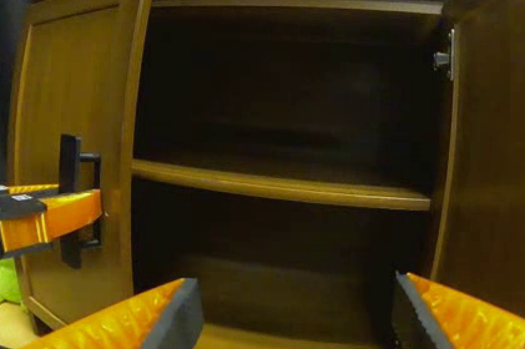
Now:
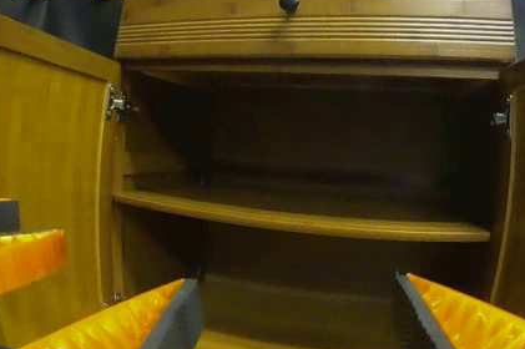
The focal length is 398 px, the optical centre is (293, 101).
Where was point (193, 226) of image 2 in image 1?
hidden
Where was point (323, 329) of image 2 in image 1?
[254, 306]
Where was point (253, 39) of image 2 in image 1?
out of view
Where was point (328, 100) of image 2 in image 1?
[267, 55]
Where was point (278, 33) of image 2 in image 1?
out of view
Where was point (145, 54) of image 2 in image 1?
out of view
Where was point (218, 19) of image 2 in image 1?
out of view
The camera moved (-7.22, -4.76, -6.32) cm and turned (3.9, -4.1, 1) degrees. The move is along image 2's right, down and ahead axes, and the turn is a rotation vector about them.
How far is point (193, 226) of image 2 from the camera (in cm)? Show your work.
In image 1: hidden, so can't triangulate
Depth ~ 82.3 cm
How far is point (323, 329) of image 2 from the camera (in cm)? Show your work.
In image 1: (254, 306)
Lens distortion: too large to triangulate
Depth ~ 61.8 cm
